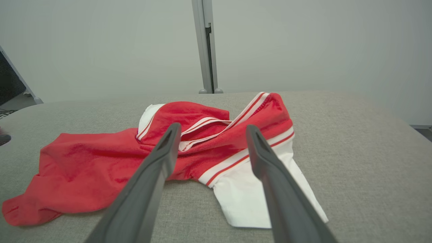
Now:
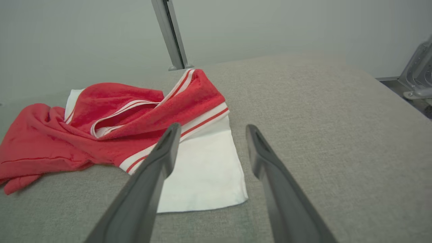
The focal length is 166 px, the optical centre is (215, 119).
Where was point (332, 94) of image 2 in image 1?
[369, 136]
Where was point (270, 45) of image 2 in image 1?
[299, 80]
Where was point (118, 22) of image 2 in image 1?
[164, 46]
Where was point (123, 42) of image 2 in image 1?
[164, 63]
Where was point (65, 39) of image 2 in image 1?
[115, 54]
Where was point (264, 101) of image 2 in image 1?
[301, 134]
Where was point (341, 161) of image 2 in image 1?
[381, 203]
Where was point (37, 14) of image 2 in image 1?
[96, 29]
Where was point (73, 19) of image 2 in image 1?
[126, 38]
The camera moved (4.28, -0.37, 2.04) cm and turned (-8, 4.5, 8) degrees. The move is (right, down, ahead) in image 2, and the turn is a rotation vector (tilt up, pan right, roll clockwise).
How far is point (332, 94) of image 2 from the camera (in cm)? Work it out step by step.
In image 1: (369, 136)
Lens distortion: too large to triangulate
Estimated depth ≈ 25.9 cm
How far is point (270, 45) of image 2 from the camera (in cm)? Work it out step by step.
In image 1: (299, 80)
Lens distortion: small
With the camera's turn undone = (299, 80) rotated by (8, -4.5, -8) degrees = (279, 46)
Shift in x = 279 - 270 = 9 px, too small to triangulate
Estimated depth ≈ 62.9 cm
